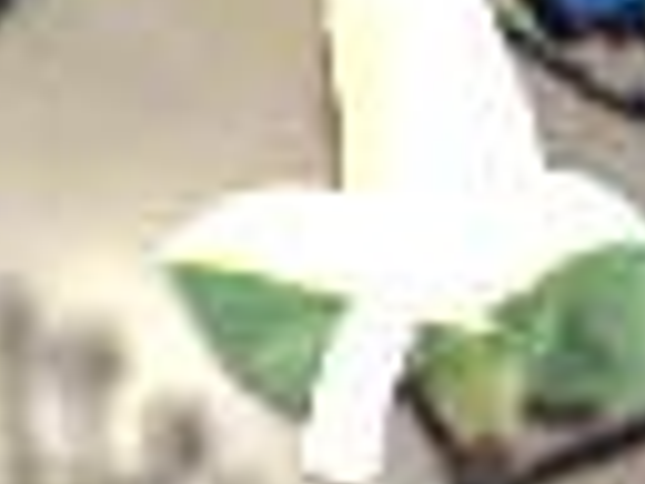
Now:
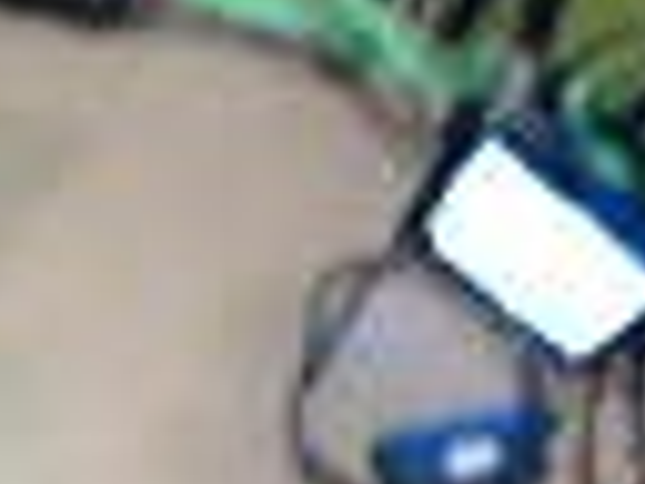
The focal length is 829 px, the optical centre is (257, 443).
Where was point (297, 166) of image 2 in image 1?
out of view
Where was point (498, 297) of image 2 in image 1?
out of view
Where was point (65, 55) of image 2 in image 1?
out of view
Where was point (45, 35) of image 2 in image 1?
out of view
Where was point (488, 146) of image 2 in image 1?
out of view
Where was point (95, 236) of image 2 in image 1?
out of view
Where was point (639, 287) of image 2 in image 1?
out of view
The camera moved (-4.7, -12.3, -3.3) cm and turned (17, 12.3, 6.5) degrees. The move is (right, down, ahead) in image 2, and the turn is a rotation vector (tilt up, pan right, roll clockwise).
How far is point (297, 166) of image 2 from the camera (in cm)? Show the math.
Same point in image 1: out of view, so can't triangulate
Depth ≈ 45.6 cm
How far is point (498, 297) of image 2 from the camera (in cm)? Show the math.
Same point in image 1: out of view, so can't triangulate
Depth ≈ 43.7 cm
